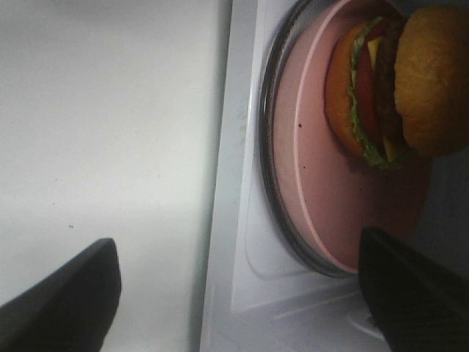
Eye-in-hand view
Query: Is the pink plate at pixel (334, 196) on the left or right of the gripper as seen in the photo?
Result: Relative to the end effector, the pink plate at pixel (334, 196) falls on the right.
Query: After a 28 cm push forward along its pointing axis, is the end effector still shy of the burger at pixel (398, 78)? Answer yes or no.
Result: No
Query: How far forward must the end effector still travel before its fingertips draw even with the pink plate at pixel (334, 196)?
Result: Looking down the gripper's axis, the fingertips are behind the pink plate at pixel (334, 196) by 17.1 cm.
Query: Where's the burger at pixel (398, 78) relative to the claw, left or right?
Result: In this image, the burger at pixel (398, 78) sits on the gripper's right.
